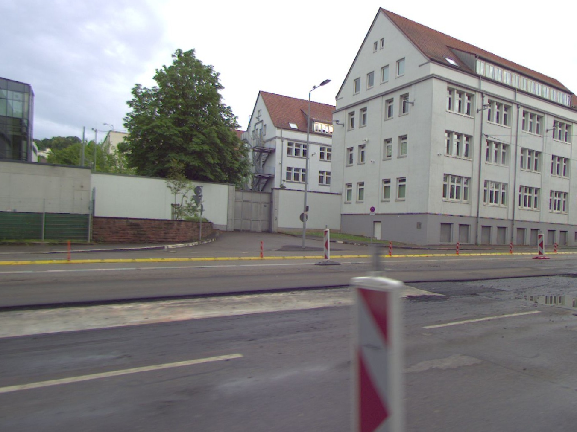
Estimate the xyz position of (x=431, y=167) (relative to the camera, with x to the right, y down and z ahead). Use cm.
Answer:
(1232, -402, 3584)

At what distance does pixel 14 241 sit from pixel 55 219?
6.87ft

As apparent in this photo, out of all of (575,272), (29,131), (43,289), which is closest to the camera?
(43,289)

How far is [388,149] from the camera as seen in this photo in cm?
4068

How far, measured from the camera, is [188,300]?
7921 mm

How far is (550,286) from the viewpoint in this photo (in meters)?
10.5

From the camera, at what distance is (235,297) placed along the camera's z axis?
842 cm

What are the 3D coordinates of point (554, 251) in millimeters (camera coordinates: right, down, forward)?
(15568, 2010, 23922)

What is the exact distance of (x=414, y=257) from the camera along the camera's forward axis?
1771 cm

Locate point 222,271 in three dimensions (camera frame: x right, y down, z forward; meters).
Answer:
(-1.77, 1.42, 11.31)

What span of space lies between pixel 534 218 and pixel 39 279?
46.8 meters

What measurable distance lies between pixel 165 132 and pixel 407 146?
21692mm

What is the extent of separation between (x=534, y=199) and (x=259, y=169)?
122ft

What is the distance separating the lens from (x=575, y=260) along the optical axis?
18.0 metres

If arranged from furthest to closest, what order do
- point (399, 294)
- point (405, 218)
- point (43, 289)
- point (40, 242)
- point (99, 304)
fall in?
point (405, 218) > point (40, 242) > point (399, 294) > point (43, 289) > point (99, 304)

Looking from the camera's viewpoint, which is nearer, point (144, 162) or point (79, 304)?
point (79, 304)

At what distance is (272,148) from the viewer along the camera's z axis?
63531 millimetres

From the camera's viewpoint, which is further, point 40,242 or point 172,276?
point 40,242

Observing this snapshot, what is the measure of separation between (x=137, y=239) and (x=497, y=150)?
1342 inches

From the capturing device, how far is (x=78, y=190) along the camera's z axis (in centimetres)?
2805

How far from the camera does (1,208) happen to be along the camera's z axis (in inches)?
1033

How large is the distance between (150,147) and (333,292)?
35.1m

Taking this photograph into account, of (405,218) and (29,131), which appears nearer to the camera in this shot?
(405,218)
